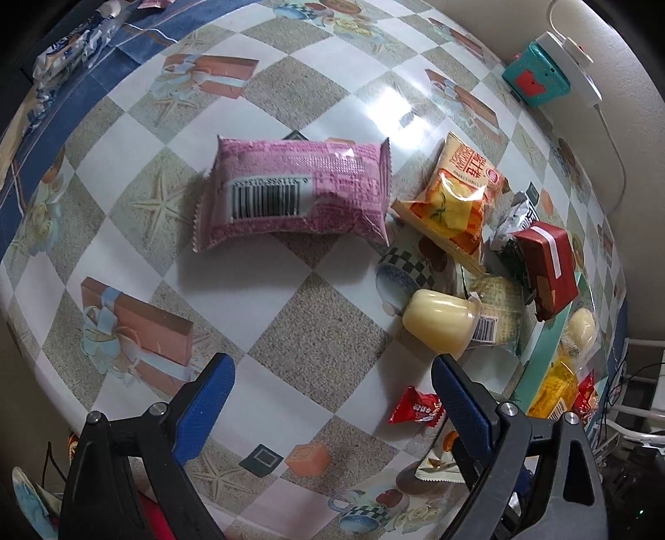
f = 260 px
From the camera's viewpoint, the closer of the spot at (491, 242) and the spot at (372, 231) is the spot at (372, 231).
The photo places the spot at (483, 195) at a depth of 5.1 in.
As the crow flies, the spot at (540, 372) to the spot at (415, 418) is 5.3 in.
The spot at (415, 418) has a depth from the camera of 5.7 in.
